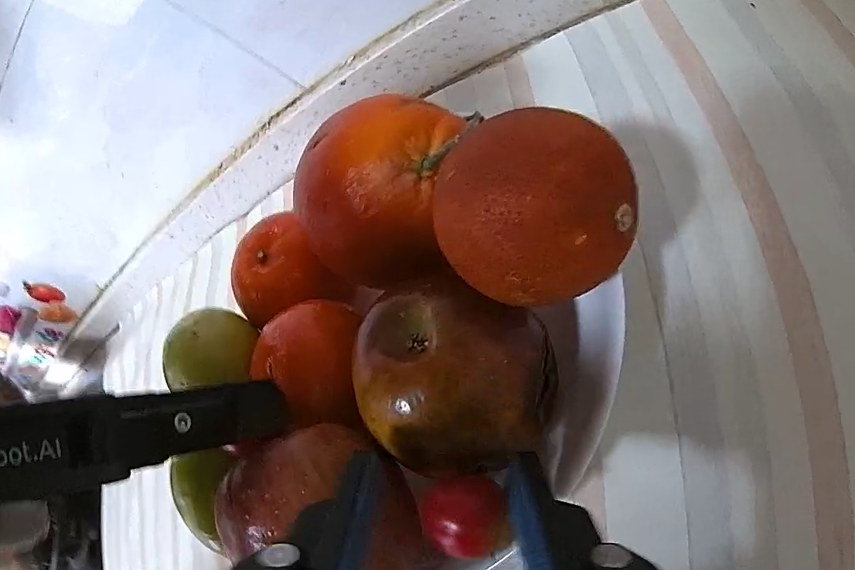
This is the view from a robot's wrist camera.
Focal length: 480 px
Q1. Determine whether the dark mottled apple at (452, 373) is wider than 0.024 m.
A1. yes

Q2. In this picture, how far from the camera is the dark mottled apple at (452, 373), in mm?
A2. approximately 116 mm

